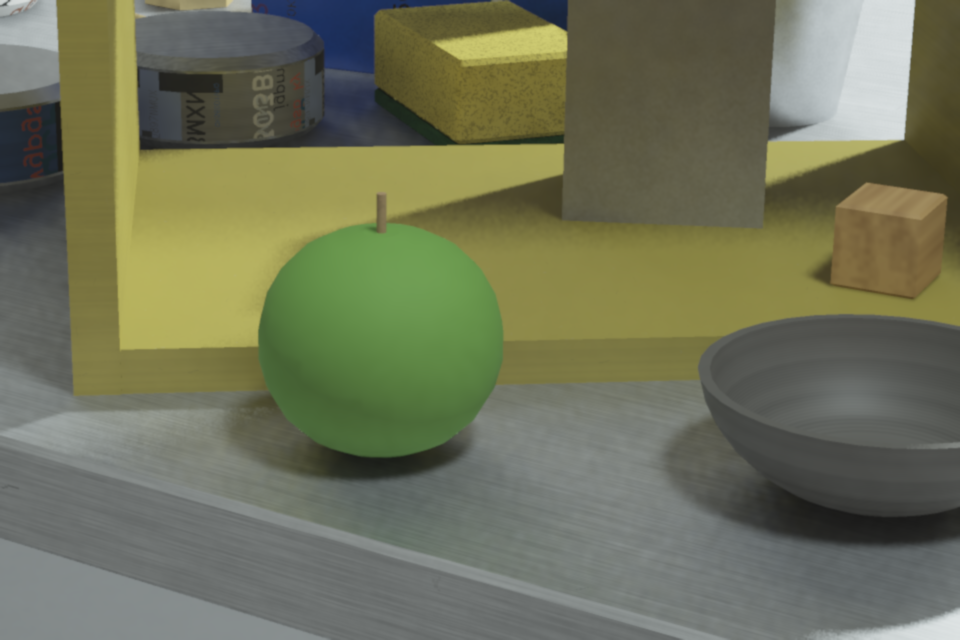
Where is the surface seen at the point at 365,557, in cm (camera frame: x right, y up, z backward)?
(-2.7, -5.6, -56.7)

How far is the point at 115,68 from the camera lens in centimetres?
65.4

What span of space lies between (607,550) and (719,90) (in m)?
0.22

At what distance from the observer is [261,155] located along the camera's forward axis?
0.82m

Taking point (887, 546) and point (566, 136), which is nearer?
point (887, 546)

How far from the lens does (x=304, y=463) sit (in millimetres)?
608

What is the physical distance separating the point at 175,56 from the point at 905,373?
341 mm

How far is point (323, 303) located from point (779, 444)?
0.379 ft

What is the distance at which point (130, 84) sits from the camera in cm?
76.0

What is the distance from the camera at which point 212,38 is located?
892 millimetres

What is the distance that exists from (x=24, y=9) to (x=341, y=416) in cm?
55.2

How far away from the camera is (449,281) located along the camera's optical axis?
590 mm

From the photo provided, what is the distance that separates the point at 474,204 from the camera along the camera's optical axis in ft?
2.54

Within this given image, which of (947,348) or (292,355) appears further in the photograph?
(947,348)

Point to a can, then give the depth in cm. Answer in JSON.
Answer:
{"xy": [227, 80], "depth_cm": 86.4}

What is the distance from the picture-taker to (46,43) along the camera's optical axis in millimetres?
1029

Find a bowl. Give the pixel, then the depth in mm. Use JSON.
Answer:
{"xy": [844, 399], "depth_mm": 629}

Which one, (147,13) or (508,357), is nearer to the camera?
(508,357)

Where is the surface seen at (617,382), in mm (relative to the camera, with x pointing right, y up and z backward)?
(38, -17, -665)
